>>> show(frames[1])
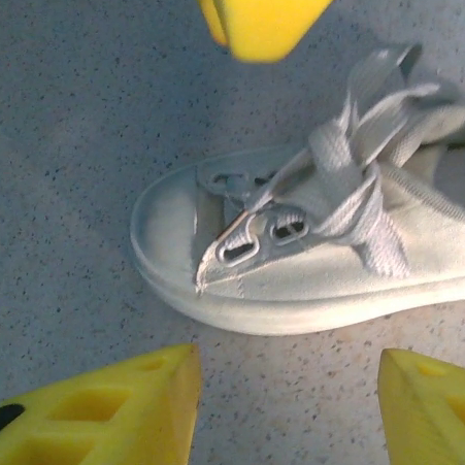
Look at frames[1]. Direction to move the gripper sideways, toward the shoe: right.
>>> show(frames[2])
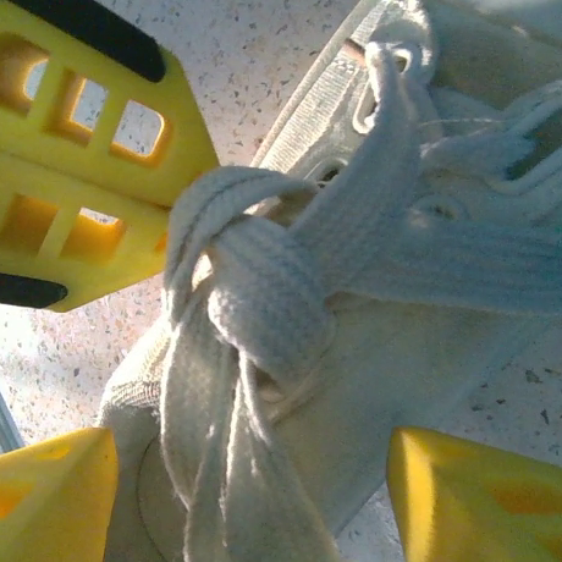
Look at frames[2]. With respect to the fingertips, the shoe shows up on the right side of the frame.
